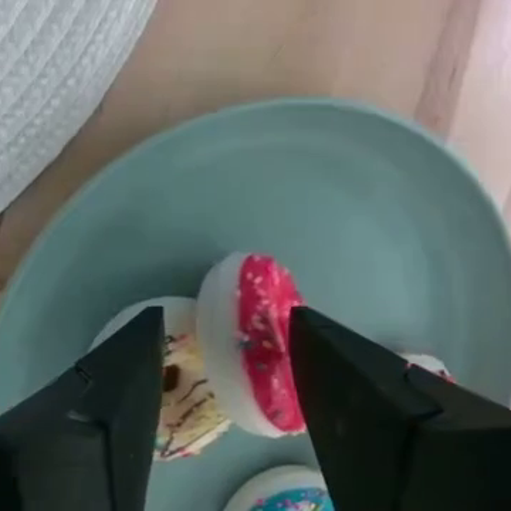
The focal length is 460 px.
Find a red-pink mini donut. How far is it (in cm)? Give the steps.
Location: (259, 339)
Opposite edges: (247, 254), (251, 431)
Span in the image = sqrt((251 - 247)^2 + (431 - 254)^2) = 177 px
Real span: about 4.5 cm
Distance = focal length * real span / span in the image = 460 * 4.5 / 177 = 11.7 cm
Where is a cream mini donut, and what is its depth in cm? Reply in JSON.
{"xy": [180, 383], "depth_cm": 12.6}
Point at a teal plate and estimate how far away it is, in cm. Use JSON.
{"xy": [365, 199], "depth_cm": 14.7}
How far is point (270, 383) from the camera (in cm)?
11.0
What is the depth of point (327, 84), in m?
0.143
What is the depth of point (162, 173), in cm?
12.9
